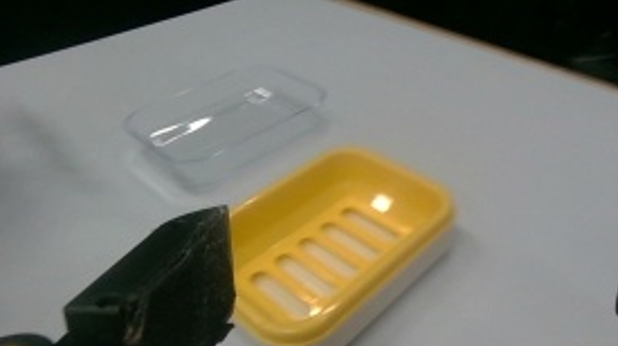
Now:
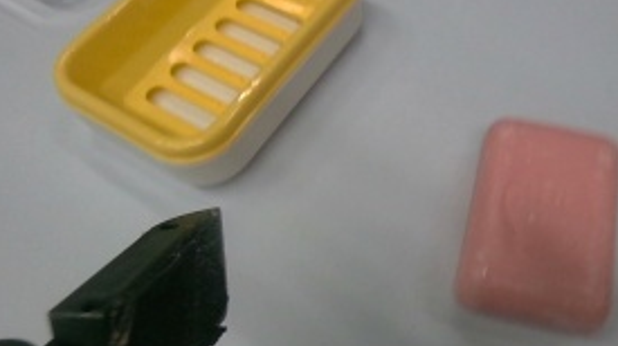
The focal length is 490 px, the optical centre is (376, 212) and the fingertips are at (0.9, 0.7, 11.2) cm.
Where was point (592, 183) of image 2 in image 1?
out of view
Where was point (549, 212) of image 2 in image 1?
out of view
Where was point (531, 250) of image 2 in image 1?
out of view
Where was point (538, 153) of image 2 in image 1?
out of view
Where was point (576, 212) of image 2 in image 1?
out of view
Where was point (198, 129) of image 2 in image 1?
[291, 316]
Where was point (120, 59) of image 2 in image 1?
[236, 243]
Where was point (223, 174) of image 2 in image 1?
out of view
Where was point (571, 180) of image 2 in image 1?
out of view
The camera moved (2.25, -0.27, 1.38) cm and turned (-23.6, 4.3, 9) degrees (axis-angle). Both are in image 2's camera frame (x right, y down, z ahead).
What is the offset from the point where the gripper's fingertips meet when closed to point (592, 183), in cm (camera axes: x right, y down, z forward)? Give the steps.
Match in image 1: out of view, so can't triangulate
Depth by eye ~ 18.5 cm
Right of the camera = (x - centre x) * depth / focal length = (592 - 376) * 18.5 / 490 = 8.2 cm
Down from the camera = (y - centre y) * depth / focal length = (183 - 212) * 18.5 / 490 = -1.1 cm
From the fingertips = (right, down, depth) - fingertips = (8.2, -1.1, 18.5) - (0.9, 0.7, 11.2) = (7.3, -1.8, 7.3) cm
Between the fingers? no
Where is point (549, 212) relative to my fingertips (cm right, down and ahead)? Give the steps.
Match in image 1: out of view, so can't triangulate
Depth by eye ~ 18.0 cm
Right of the camera = (x - centre x) * depth / focal length = (549 - 376) * 18.0 / 490 = 6.4 cm
Down from the camera = (y - centre y) * depth / focal length = (212 - 212) * 18.0 / 490 = 0.0 cm
From the fingertips = (right, down, depth) - fingertips = (6.4, 0.0, 18.0) - (0.9, 0.7, 11.2) = (5.5, -0.7, 6.8) cm
Between the fingers? no
